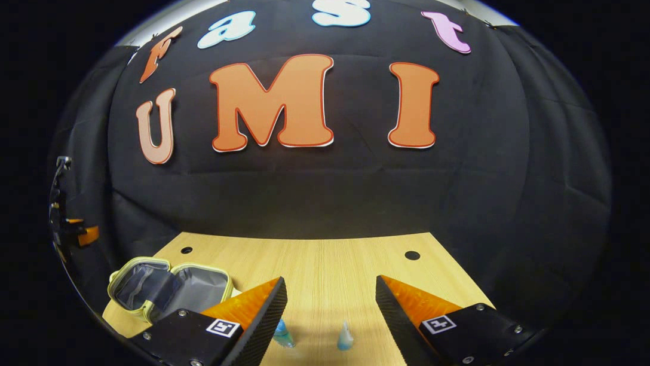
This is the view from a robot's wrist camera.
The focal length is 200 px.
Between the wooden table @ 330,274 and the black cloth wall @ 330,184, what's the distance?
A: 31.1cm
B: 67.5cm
A: 31.1cm
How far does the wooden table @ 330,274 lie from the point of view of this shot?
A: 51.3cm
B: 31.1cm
A: 51.3cm
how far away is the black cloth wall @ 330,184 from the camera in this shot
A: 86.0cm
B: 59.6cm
B: 59.6cm
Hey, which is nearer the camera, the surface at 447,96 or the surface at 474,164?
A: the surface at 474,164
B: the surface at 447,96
B: the surface at 447,96
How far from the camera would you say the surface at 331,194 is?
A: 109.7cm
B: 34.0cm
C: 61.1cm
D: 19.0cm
C: 61.1cm
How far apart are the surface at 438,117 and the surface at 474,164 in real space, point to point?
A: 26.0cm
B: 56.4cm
A: 26.0cm
